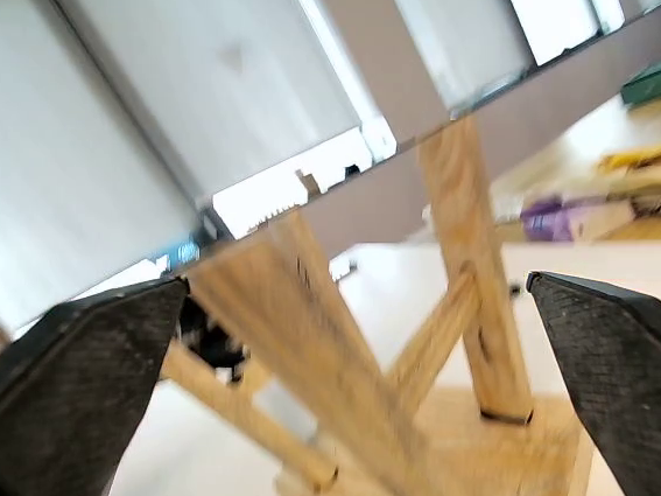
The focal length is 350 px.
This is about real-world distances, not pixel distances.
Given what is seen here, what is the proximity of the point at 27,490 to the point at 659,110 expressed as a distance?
128.0 centimetres

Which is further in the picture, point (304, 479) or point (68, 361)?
point (304, 479)

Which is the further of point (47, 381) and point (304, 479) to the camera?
point (304, 479)

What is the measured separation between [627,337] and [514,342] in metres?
0.194

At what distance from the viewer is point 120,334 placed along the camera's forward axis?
72 millimetres

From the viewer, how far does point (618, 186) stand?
18.64 inches

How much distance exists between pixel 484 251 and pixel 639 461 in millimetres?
160

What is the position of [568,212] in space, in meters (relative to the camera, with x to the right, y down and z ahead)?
(0.354, -0.052, 0.512)

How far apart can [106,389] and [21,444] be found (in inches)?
0.64

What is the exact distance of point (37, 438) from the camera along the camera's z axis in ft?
0.177

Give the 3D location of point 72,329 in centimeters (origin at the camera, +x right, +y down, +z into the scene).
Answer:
(-4.4, 1.4, 6.3)

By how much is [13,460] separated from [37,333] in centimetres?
2.1

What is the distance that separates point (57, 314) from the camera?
0.067m

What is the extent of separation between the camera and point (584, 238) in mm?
487

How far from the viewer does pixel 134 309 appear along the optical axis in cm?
7.8

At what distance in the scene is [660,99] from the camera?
3.136ft

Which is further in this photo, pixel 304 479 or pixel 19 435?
pixel 304 479

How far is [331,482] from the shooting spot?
0.290m

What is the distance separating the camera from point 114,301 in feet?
0.240

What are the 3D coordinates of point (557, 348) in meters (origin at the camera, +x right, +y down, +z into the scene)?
(0.056, 0.025, 0.082)
